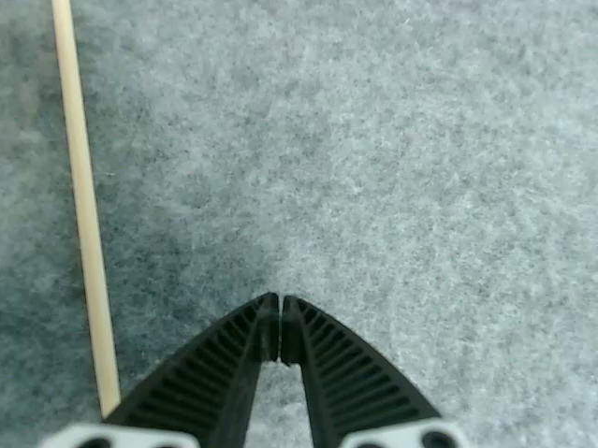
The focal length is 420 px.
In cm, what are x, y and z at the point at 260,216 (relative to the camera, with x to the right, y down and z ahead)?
(-1.3, -0.3, 14.6)

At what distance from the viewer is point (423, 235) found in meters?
0.153

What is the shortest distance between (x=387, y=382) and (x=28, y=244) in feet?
0.379

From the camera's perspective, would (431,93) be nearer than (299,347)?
No

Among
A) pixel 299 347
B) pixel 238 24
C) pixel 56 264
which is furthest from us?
pixel 238 24

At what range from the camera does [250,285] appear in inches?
5.53

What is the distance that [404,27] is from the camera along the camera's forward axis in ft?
0.569

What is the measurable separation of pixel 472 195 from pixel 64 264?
143 mm

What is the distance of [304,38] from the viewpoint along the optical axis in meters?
0.166

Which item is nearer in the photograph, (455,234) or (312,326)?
(312,326)

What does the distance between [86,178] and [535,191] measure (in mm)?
164

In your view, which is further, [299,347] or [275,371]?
[275,371]

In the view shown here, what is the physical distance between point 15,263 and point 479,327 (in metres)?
0.154

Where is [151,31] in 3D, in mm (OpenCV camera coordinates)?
(-54, -71, 157)

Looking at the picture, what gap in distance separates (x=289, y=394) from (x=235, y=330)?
4.1cm

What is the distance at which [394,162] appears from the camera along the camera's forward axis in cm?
15.8

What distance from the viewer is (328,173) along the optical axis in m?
0.154

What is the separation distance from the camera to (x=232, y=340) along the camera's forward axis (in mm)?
103

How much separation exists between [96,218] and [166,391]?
7.5 cm

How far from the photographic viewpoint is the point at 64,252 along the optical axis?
0.443ft

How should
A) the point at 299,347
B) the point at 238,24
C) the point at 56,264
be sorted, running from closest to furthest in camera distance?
1. the point at 299,347
2. the point at 56,264
3. the point at 238,24

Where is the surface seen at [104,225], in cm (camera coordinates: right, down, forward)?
(-6.3, 0.1, 13.9)

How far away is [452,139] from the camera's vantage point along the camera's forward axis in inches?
6.46
